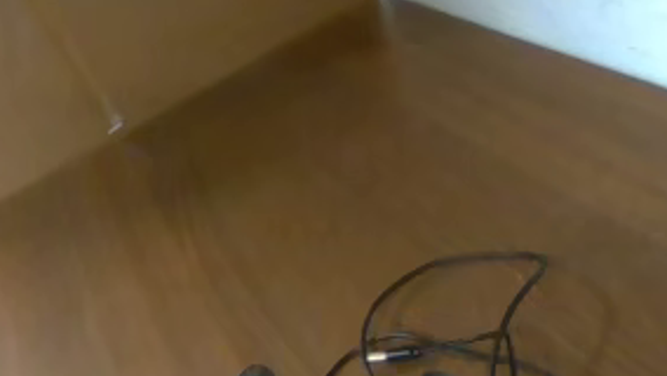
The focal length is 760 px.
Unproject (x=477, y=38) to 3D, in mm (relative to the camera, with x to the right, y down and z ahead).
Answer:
(167, -172, 866)

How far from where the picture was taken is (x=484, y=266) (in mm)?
566

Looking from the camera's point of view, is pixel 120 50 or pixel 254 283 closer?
pixel 254 283

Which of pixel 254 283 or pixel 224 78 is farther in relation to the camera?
pixel 224 78

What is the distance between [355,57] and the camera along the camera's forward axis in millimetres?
946

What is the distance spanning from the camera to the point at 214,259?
703mm

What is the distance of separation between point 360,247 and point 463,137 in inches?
6.20

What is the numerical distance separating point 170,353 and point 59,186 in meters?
0.42

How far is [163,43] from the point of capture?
3.244ft

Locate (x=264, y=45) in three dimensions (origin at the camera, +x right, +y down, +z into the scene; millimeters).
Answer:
(-96, -198, 1050)

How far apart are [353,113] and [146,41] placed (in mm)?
319

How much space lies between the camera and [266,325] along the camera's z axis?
1.980ft

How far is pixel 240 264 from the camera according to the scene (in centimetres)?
68.5

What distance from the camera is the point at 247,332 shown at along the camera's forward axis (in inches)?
23.90

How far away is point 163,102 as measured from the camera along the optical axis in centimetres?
102.1

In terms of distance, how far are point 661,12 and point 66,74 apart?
695 mm

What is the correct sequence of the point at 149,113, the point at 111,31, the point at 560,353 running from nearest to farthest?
the point at 560,353 → the point at 111,31 → the point at 149,113

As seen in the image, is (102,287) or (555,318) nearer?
(555,318)

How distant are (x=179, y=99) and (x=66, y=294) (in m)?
0.36

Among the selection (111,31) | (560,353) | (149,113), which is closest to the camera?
(560,353)

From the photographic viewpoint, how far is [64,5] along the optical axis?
92.0cm

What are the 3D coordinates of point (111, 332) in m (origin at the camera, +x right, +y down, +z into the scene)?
(-0.190, 0.123, 0.672)

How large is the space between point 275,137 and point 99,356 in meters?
0.31
